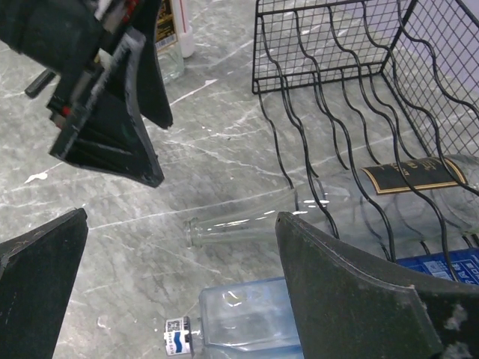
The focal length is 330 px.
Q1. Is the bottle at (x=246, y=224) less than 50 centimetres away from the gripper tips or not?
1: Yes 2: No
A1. 1

